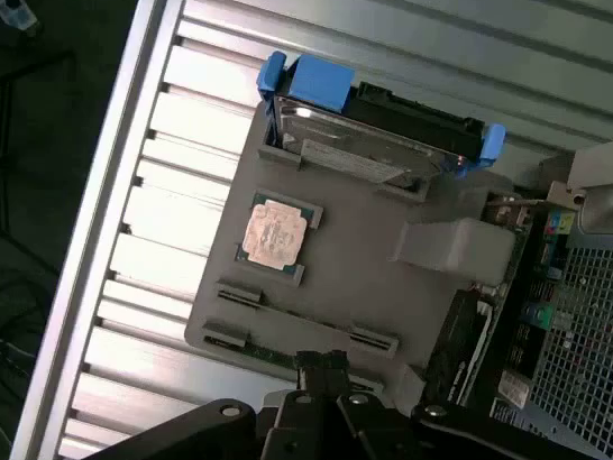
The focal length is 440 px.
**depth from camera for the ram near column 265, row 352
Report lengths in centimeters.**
34.9 cm

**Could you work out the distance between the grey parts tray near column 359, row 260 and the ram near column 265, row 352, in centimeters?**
10.4 cm

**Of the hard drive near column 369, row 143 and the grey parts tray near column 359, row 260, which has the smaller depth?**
The hard drive

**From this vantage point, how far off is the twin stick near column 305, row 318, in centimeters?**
34.8 cm

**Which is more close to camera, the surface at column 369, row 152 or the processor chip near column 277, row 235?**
The surface at column 369, row 152

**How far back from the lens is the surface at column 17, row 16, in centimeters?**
114.0 cm

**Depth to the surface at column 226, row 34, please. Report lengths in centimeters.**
35.5 cm

